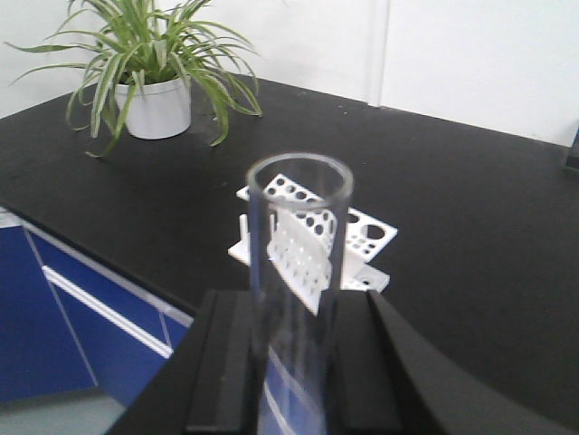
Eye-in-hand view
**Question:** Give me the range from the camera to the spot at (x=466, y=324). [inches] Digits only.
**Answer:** 21.9

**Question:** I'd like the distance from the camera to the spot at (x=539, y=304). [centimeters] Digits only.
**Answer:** 57.9

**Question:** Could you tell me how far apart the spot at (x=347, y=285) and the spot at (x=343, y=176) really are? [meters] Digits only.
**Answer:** 0.505

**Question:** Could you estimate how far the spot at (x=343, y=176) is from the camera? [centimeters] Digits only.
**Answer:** 9.0

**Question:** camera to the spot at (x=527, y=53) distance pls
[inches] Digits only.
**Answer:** 34.4

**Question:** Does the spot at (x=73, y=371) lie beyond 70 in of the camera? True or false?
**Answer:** false

